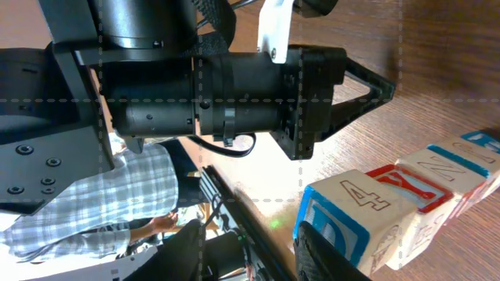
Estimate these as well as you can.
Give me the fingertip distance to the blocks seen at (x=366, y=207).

1.8 inches.

